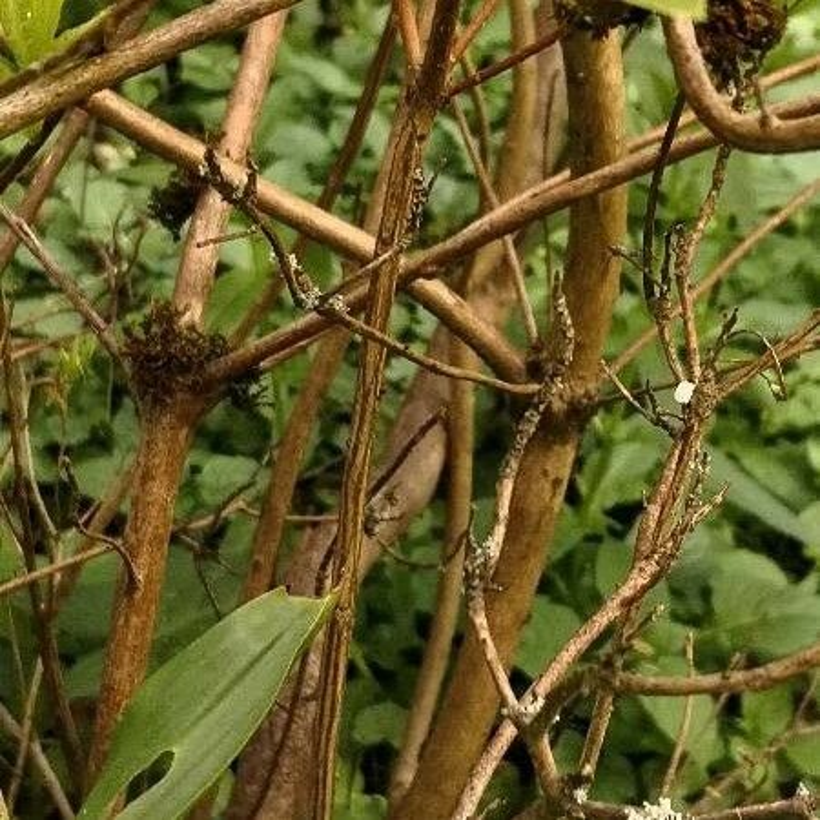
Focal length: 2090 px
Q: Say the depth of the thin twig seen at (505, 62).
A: 86.8 cm
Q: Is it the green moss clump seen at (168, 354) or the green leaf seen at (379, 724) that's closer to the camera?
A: the green moss clump
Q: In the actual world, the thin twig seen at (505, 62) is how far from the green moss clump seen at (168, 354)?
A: 23.0 cm
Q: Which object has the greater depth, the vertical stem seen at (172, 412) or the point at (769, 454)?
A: the point at (769, 454)
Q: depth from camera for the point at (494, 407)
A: 173.5 cm
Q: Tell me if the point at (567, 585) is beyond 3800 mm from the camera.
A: no
